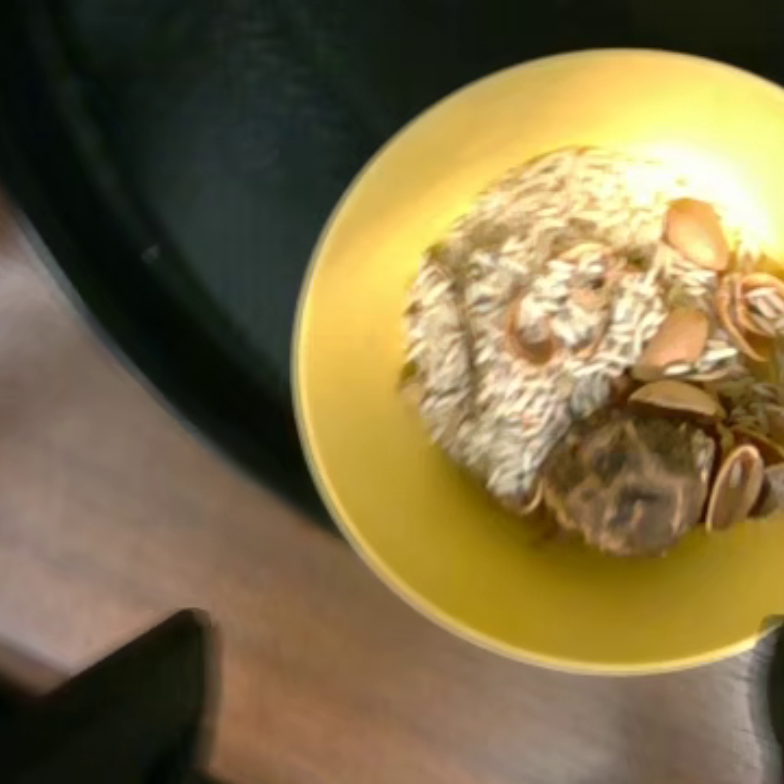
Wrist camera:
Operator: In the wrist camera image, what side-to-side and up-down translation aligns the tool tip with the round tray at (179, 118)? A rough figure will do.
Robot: left: 0.08 m, up: 0.06 m
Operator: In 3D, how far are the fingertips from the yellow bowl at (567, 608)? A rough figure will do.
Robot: 0.07 m
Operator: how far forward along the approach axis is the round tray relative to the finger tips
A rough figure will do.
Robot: 0.12 m
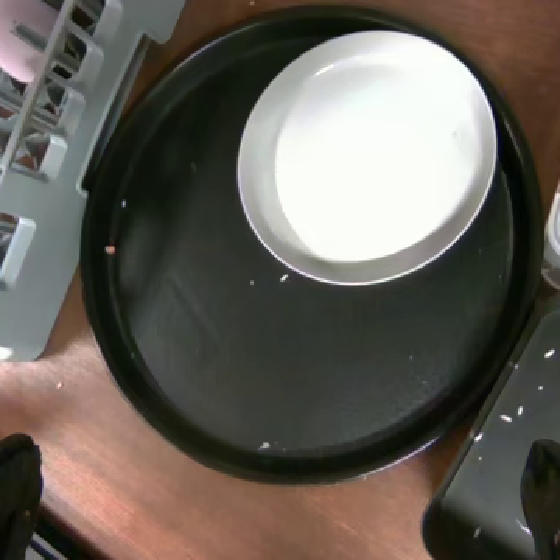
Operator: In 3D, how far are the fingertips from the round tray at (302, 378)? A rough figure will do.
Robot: 0.29 m
